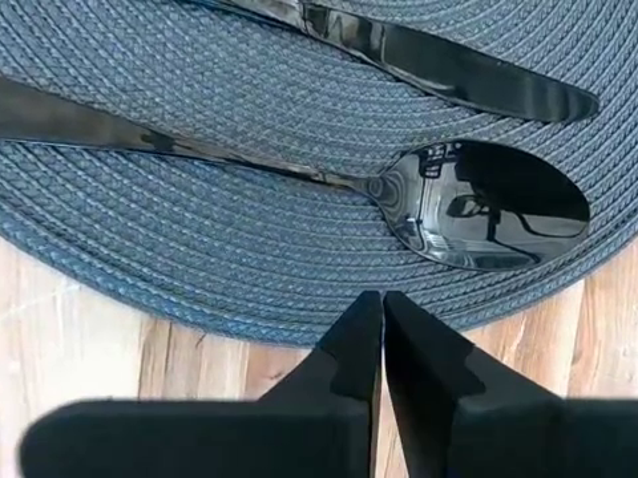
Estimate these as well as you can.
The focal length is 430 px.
Which of the two, point <44, 359> or point <569, 373>, is further from the camera? Answer: point <569, 373>
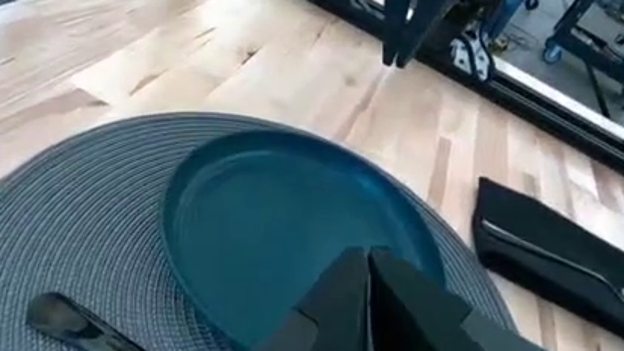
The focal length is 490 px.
Which of the two, point <535, 46> or point <355, 11>, is further from the camera? Answer: point <535, 46>
